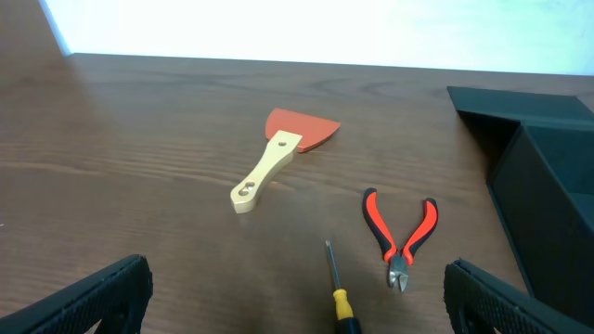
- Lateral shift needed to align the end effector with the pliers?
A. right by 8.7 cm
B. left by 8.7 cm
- A
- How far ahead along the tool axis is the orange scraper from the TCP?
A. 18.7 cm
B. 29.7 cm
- B
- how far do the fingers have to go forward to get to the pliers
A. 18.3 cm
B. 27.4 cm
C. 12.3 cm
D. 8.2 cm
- C
